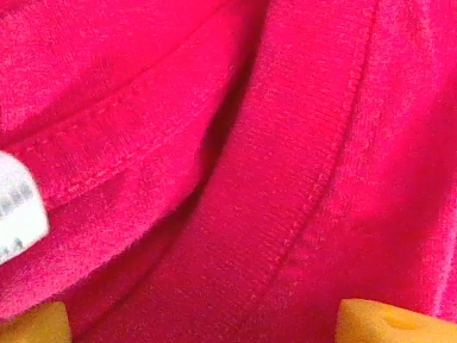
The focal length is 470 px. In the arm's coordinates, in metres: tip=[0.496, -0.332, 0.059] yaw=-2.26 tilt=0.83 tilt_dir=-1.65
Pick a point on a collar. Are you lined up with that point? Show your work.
Collar: pixel (323, 160)
Spot straight below the gripper: (200, 325)
Error right in the image ≈ 0.016 m
Error up in the image ≈ 0.033 m
Image right, in the arm's axes = (cos(yaw), sin(yaw)) = (cos(-2.26), sin(-2.26)) = (-0.636, -0.772)
Image up, in the arm's axes = (-sin(yaw), cos(yaw)) = (0.772, -0.636)
Move = error right × image right + error up × image up = 0.016 × (-0.636, -0.772) + 0.033 × (0.772, -0.636) = (0.015, -0.033) m
New position = tip + move = (0.496, -0.332) + (0.015, -0.033) = (0.511, -0.365) m
Distance to move = √(0.015² + (-0.033)²) = 0.036 m
Lined up (within 0.02 m)? 0.036 ≥ 0.02, so no
